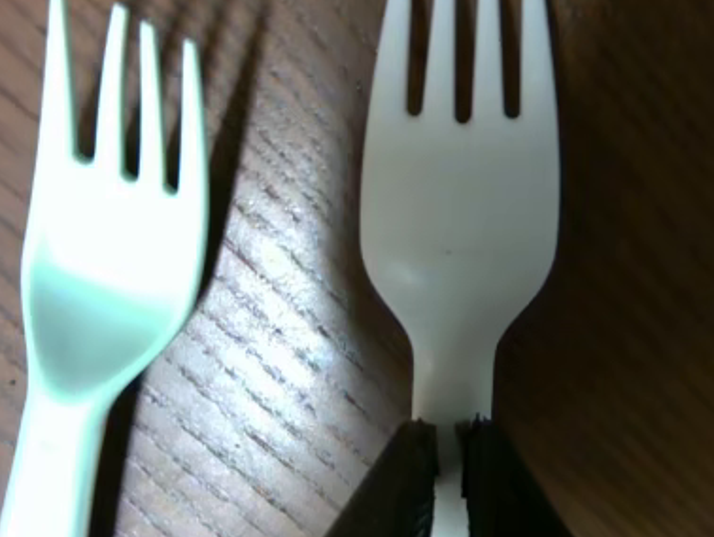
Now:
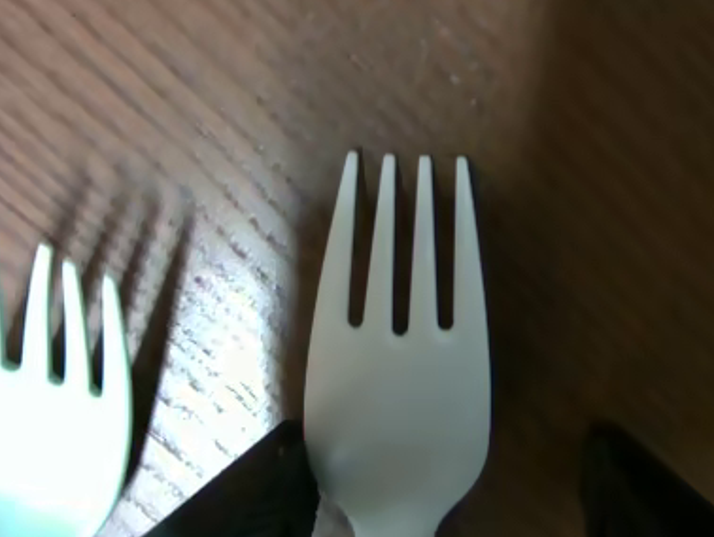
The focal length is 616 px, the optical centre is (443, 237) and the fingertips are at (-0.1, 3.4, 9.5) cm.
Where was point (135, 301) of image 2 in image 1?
[209, 97]
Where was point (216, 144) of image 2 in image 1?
out of view
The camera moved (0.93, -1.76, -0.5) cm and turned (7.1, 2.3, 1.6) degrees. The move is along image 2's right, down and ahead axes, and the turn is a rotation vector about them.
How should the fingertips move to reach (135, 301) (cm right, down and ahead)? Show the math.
Match in image 1: (209, 97)
Lens distortion: small
With the camera's turn undone = (209, 97) rotated by (-7.1, -2.3, -1.6) degrees = (182, 181)
Disparity in y = 181 - 301 = -120 px
Pixels from centre = 181 - 237 = -56 px
Depth = (focal length · move down - pixels from centre · move ahead) / disparity = (616 · (-1.76) - (-56) · (-0.5)) / (-120) = (-1084.16 - 28) / (-120) = -1112.16 / (-120) = 9.3 cm
Right of the camera = (x - centre x) · depth / focal length = (135 - 443) · 9.3 / 616 = -4.7 cm
Down from the camera = (y - centre y) · depth / focal length = (301 - 237) · 9.3 / 616 = 1.0 cm
Offset = (right, down, depth) - fingertips = (-4.7, 1.0, 9.3) - (-0.1, 3.4, 9.5) = (-4.6, -2.4, -0.2) cm
Between the fingers? no
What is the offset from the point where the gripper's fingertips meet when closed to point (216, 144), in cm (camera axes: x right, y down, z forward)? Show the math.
Match in image 1: out of view, so can't triangulate
Estimated depth ≈ 8.8 cm
Right of the camera = (x - centre x) · depth / focal length = (216 - 443) · 8.8 / 616 = -3.2 cm
Down from the camera = (y - centre y) · depth / focal length = (144 - 237) · 8.8 / 616 = -1.3 cm
Offset = (right, down, depth) - fingertips = (-3.2, -1.3, 8.8) - (-0.1, 3.4, 9.5) = (-3.1, -4.7, -0.7) cm
Between the fingers? no
